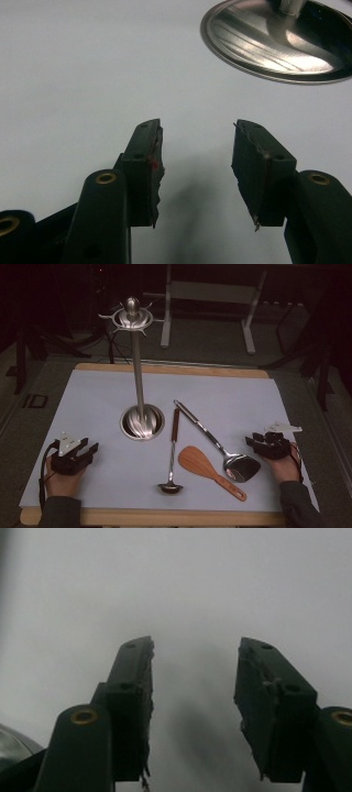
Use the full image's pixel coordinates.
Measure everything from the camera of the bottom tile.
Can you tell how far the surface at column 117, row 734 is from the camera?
0.076 metres
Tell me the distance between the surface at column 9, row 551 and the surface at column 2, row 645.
0.062 metres
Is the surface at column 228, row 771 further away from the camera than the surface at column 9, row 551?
No
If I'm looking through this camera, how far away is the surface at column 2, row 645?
0.146 metres
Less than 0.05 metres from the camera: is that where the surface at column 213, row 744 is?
No
